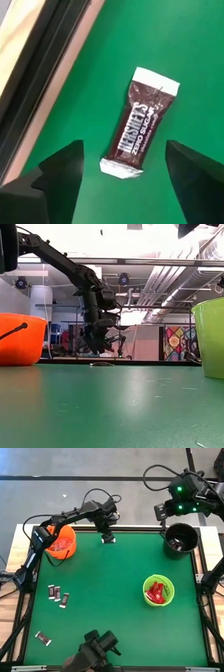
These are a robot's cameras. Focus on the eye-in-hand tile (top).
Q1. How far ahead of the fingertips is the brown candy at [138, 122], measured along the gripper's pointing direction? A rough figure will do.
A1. That'd be 3 cm.

